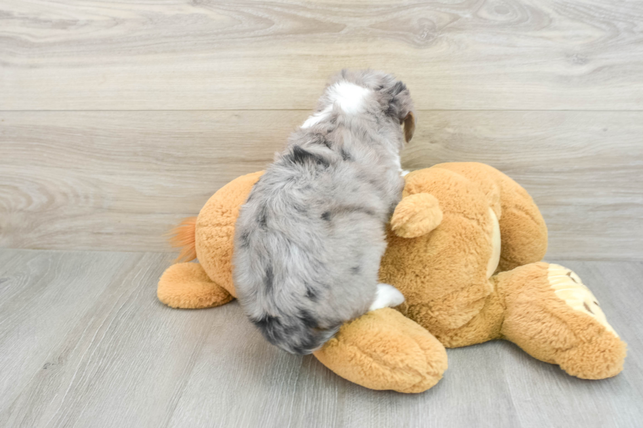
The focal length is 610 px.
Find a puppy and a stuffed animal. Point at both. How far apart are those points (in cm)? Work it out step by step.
Puppy: at (325, 215), depth ≈ 59.3 cm
Stuffed animal: at (436, 277), depth ≈ 64.6 cm
Gap in the image plane ≈ 13.4 cm
Depth gap = 64.6 - 59.3 = 5.3 cm
Total distance = sqrt(gap in the image plane^2 + depth gap^2) = sqrt(13.4^2 + 5.3^2) = 14.4 cm
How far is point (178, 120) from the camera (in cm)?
83.6
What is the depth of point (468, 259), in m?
0.643
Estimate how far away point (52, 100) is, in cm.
85.4
